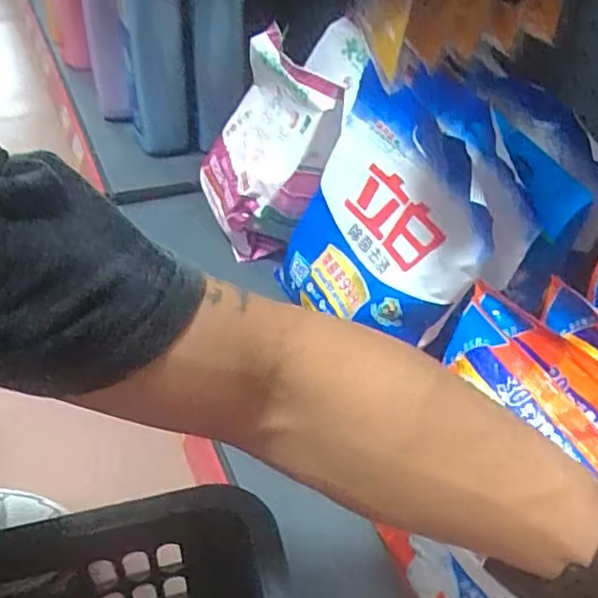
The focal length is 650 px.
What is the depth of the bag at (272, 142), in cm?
71.3
